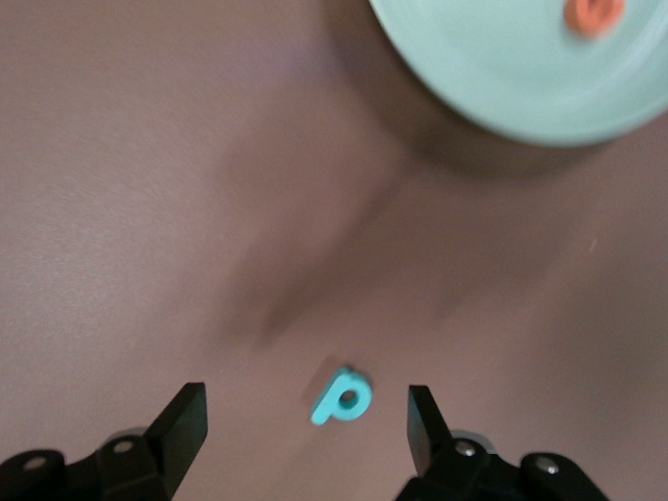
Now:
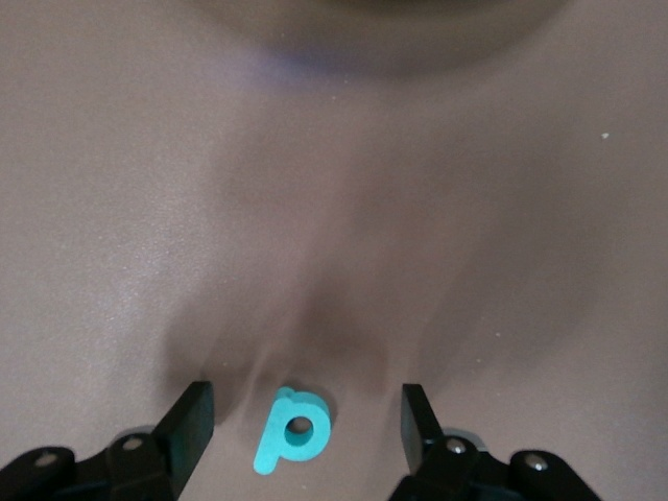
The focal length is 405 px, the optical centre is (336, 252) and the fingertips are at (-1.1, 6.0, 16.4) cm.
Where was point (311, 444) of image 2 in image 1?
[354, 409]
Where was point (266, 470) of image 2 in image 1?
[320, 422]
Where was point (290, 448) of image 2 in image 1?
[339, 410]
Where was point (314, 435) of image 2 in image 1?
[358, 404]
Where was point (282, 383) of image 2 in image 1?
[342, 364]
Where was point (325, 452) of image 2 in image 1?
[364, 415]
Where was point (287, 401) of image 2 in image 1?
[346, 378]
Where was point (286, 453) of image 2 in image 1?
[336, 413]
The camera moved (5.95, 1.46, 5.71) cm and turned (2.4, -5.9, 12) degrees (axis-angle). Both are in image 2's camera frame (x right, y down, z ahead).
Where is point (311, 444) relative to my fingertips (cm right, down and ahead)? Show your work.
Match in image 1: (354, 409)
Lens distortion: small
Corrected for the turn = (354, 409) rotated by (-2.4, 5.9, -12) degrees = (432, 419)
Disparity in x = 432 - 311 = 121 px
Pixels from centre = 432 - 336 = 96 px
Depth = (focal length * move right - pixels from centre * move ahead) / disparity = (405 * 5.95 - 96 * 5.71) / 121 = (2409.75 - 548.16) / 121 = 1861.59 / 121 = 15.4 cm
Right of the camera = (x - centre x) * depth / focal length = (311 - 336) * 15.4 / 405 = -1.0 cm
Down from the camera = (y - centre y) * depth / focal length = (444 - 252) * 15.4 / 405 = 7.3 cm
From the fingertips = (right, down, depth) - fingertips = (-1.0, 7.3, 15.4) - (-1.1, 6.0, 16.4) = (0.1, 1.3, -1.0) cm
Would the fingertips close on that exact spot? maybe
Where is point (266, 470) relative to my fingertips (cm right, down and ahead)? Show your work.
Match in image 1: (320, 422)
Lens distortion: small
Corrected for the turn = (320, 422) rotated by (-2.4, 5.9, -12) degrees = (400, 438)
Disparity in x = 400 - 266 = 134 px
Pixels from centre = 400 - 336 = 64 px
Depth = (focal length * move right - pixels from centre * move ahead) / disparity = (405 * 5.95 - 64 * 5.71) / 134 = (2409.75 - 365.44) / 134 = 2044.31 / 134 = 15.3 cm
Right of the camera = (x - centre x) * depth / focal length = (266 - 336) * 15.3 / 405 = -2.6 cm
Down from the camera = (y - centre y) * depth / focal length = (470 - 252) * 15.3 / 405 = 8.2 cm
From the fingertips = (right, down, depth) - fingertips = (-2.6, 8.2, 15.3) - (-1.1, 6.0, 16.4) = (-1.5, 2.2, -1.1) cm
Would the fingertips close on that exact spot? no
